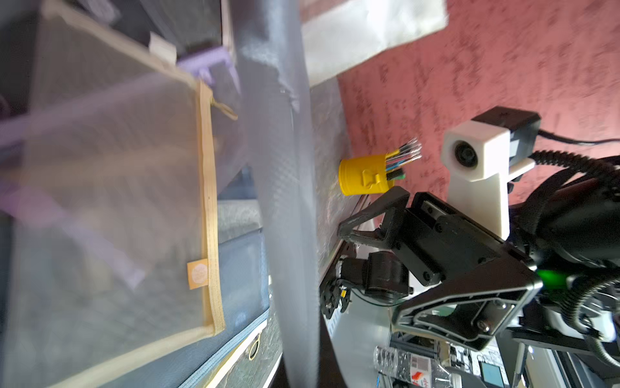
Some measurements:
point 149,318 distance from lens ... 5.9 inches
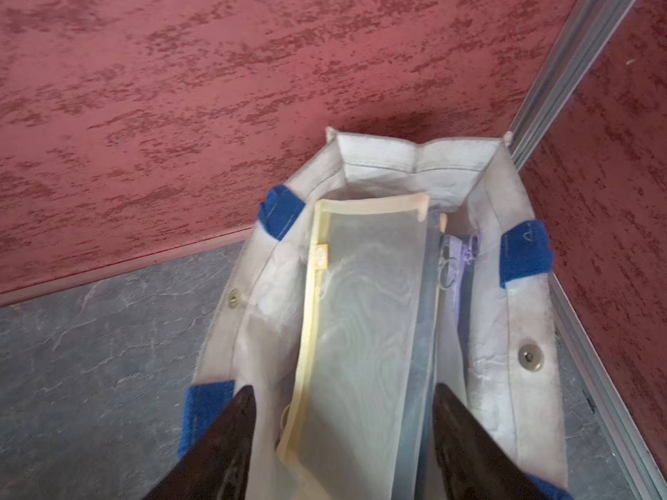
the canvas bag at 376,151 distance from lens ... 9.3 inches
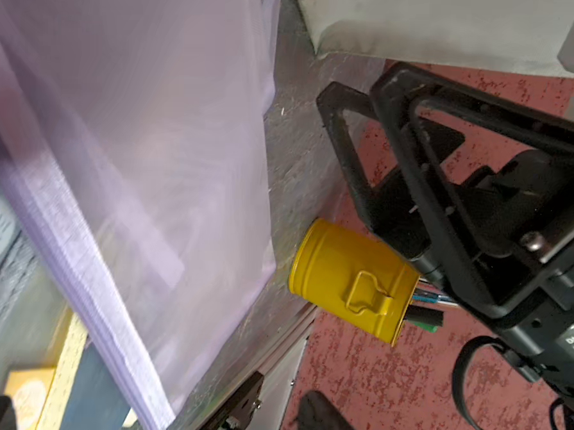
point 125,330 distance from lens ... 5.5 inches
